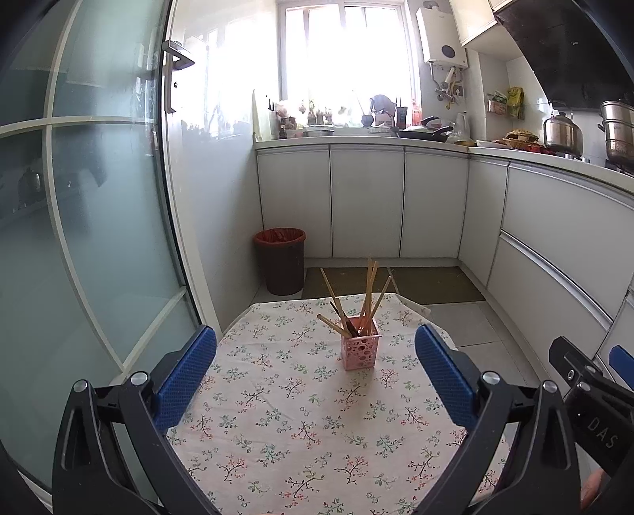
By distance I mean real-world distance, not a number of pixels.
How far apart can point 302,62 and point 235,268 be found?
172.8 centimetres

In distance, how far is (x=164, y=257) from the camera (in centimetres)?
43.7

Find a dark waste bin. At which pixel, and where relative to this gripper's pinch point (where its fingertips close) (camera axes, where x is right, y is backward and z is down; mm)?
(280, 260), offset (-179, -1048, -33)

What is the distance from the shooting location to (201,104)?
0.648 m

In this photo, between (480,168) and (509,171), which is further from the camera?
(480,168)

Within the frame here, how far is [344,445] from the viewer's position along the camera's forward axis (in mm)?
337

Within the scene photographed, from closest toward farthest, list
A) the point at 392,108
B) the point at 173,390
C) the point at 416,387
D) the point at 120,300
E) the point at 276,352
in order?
the point at 173,390, the point at 120,300, the point at 416,387, the point at 276,352, the point at 392,108

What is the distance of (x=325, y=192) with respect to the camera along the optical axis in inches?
51.23

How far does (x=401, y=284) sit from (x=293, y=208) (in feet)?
2.446

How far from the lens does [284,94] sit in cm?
163.9

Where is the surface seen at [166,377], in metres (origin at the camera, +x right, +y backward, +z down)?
(-0.055, -0.069, 0.043)

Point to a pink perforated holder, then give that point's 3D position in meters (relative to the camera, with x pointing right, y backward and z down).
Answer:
(359, 351), at (0.089, -0.484, 0.192)

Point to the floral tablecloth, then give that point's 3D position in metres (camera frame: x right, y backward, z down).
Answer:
[293, 412], at (-0.047, -0.408, 0.297)

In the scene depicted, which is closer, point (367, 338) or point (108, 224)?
point (108, 224)

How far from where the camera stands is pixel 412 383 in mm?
450

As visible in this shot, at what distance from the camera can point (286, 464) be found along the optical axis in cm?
30.4

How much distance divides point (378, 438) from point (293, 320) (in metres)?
0.404

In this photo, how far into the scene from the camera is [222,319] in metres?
0.896

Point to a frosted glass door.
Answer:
(98, 198)

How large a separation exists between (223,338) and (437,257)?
131.6 cm

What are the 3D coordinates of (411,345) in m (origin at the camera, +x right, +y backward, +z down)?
(0.237, -0.556, 0.216)
